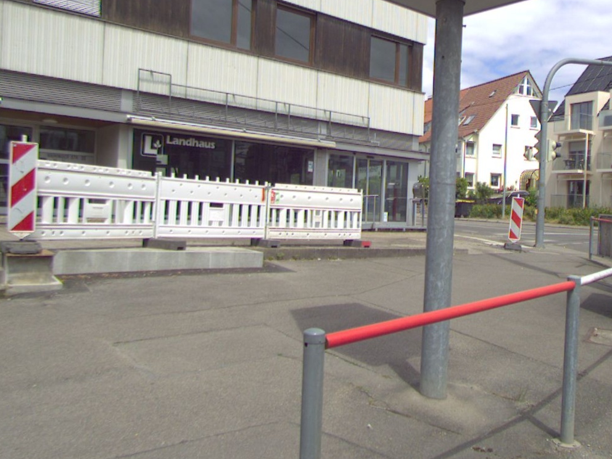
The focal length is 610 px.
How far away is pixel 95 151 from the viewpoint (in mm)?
15731

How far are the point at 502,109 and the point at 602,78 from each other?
14.0 meters

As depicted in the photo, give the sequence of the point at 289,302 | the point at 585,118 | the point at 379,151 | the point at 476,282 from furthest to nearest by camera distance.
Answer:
the point at 585,118
the point at 379,151
the point at 476,282
the point at 289,302

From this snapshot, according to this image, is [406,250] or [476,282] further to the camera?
[406,250]

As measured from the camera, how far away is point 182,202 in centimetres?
996

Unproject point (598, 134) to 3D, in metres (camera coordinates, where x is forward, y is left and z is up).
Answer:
(41.10, -20.49, 6.36)

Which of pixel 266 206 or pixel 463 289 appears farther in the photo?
pixel 266 206

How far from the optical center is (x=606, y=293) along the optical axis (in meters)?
8.72

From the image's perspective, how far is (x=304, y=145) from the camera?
57.8ft

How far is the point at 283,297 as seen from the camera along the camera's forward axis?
7.46 metres

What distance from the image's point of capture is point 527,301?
7.86 m

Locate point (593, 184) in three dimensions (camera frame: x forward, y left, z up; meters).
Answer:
(41.49, -20.27, 3.06)

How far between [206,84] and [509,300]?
1027cm

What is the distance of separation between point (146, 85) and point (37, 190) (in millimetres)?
7279

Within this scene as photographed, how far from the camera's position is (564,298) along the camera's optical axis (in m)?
8.00

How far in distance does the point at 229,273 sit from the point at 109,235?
175 cm

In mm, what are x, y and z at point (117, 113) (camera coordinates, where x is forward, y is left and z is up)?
(14133, 4197, 2520)

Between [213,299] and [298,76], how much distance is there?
11100mm

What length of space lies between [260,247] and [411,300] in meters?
3.80

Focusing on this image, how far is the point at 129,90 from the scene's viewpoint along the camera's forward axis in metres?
14.6

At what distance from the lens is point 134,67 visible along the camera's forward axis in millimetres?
14504

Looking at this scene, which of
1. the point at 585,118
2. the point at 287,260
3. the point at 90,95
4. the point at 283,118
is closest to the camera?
the point at 287,260

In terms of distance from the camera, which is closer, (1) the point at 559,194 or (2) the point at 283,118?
(2) the point at 283,118
